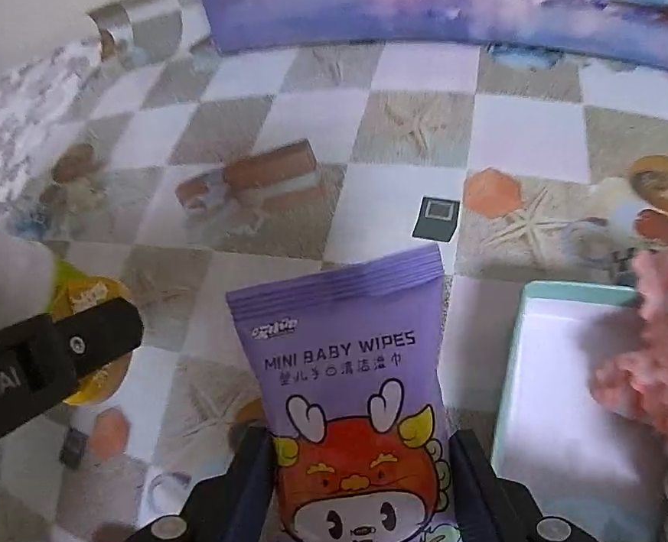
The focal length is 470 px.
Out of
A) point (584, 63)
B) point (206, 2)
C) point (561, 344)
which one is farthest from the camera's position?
point (206, 2)

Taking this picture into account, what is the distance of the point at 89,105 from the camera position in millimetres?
387

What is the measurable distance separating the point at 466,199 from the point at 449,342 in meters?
0.076

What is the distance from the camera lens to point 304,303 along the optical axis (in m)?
0.127

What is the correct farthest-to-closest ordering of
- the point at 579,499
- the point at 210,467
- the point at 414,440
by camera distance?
the point at 210,467 → the point at 579,499 → the point at 414,440

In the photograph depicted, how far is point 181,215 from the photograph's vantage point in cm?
28.3

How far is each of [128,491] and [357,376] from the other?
0.177m

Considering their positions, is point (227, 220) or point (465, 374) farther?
point (227, 220)

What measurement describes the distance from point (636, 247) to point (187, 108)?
312mm

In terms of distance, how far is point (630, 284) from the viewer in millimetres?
191

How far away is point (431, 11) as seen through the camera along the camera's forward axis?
0.276m

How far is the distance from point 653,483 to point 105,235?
13.64 inches

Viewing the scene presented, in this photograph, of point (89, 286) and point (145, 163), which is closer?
point (89, 286)

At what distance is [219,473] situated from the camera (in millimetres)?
205

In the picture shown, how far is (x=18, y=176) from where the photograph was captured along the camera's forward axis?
0.377 meters

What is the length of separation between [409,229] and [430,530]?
159mm

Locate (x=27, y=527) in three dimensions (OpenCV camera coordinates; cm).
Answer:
(-19.8, 15.6, 21.8)

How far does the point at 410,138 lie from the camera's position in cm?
26.0

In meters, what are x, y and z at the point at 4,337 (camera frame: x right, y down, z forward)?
(-0.067, 0.012, 0.078)

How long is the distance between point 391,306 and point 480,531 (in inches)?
2.37

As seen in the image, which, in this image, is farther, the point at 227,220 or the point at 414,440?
the point at 227,220

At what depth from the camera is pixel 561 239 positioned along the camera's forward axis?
0.210 meters

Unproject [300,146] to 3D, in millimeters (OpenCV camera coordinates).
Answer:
(-21, -76, 280)
